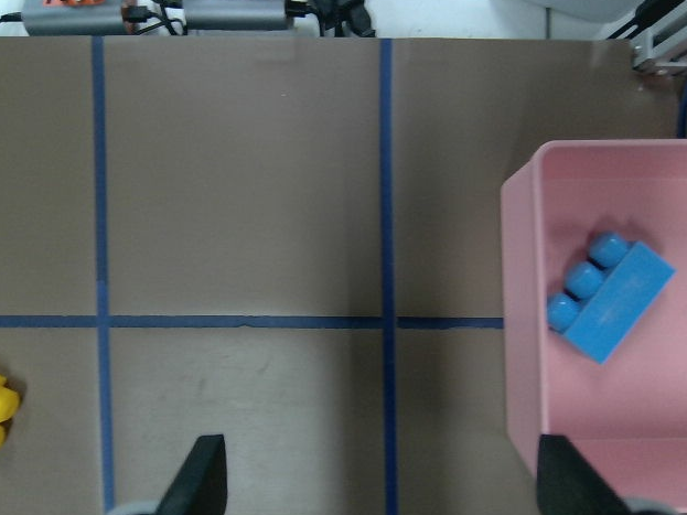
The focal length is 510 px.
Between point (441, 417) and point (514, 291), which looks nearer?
point (514, 291)

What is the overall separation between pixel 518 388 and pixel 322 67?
0.31 m

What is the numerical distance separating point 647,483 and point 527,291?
0.17m

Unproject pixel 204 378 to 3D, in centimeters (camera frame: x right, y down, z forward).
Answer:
(-11.9, 10.4, 44.0)

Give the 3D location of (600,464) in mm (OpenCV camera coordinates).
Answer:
(202, 163, 399)

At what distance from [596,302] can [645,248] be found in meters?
0.06

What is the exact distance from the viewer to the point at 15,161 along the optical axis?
0.44m

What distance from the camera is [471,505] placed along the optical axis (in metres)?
0.44

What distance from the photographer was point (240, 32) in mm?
434

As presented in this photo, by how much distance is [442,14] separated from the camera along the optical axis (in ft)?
1.57

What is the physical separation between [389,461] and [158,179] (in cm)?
31.3

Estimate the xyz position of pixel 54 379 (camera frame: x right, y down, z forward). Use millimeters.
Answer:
(-250, 106, 442)

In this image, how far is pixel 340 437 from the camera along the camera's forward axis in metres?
0.44

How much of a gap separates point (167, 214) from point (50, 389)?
0.601 feet

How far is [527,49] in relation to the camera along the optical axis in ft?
1.40

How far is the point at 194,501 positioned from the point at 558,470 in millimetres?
90

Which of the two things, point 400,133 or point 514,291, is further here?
point 400,133

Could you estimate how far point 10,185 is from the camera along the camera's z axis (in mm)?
438

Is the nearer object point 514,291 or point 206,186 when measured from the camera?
point 514,291

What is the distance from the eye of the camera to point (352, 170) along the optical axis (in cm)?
43.3

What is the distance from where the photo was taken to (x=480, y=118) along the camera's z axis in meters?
0.43
